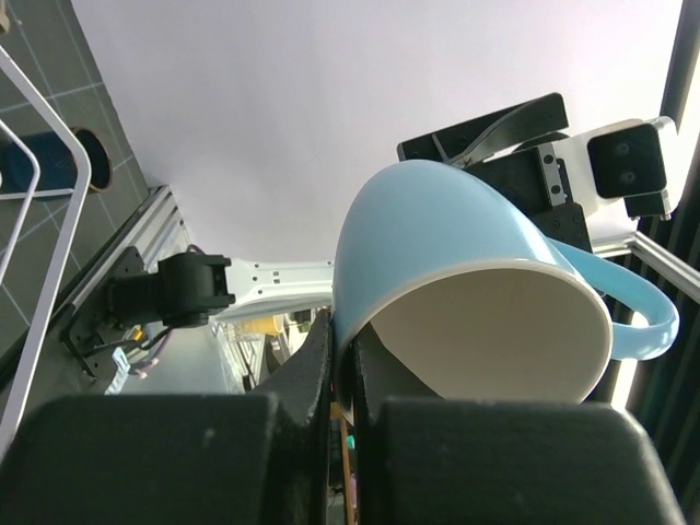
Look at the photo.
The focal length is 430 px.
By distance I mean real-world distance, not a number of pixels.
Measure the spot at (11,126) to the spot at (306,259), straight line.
0.528 m

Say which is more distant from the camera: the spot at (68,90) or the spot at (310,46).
the spot at (310,46)

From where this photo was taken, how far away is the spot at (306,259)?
0.872 m

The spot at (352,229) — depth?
0.149 m

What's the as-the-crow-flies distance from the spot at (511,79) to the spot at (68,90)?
0.660 m

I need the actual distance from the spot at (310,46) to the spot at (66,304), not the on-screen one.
0.507 m

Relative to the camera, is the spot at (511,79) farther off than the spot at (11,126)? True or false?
true

